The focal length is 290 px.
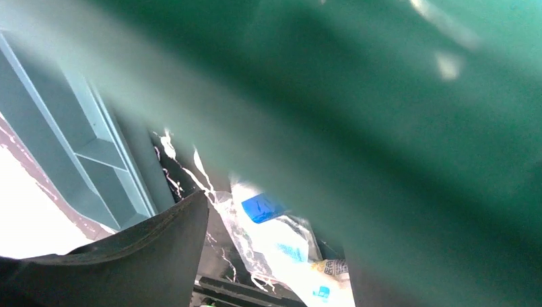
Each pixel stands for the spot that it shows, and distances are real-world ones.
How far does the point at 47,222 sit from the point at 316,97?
1.777ft

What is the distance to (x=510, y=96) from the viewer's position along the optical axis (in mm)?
109

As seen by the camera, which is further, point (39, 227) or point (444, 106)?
point (39, 227)

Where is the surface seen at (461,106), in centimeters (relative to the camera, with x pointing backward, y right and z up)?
(-11.9, 7.9, 1.9)

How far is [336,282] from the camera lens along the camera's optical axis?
18.2 centimetres

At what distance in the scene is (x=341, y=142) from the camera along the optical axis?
0.155 metres

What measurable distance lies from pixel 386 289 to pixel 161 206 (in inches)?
8.61

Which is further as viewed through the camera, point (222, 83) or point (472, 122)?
point (222, 83)

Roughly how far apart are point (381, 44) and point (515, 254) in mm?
123

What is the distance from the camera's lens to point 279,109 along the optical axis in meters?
0.161

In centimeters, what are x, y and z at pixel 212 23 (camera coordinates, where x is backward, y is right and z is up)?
(-14.9, -3.0, 6.6)

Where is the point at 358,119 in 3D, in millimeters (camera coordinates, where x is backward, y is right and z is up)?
(-143, 43, 17)

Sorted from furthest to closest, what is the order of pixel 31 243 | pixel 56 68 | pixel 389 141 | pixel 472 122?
pixel 31 243, pixel 56 68, pixel 389 141, pixel 472 122

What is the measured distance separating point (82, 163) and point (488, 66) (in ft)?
0.980

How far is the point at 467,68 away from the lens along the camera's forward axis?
0.362ft

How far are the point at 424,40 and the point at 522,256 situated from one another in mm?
117

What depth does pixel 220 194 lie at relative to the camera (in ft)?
0.777

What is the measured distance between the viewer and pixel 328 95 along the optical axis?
0.470ft

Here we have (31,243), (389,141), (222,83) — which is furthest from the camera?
(31,243)

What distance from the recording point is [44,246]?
485 mm

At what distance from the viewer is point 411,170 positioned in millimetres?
145

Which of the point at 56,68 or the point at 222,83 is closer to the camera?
the point at 222,83

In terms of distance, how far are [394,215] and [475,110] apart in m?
0.071
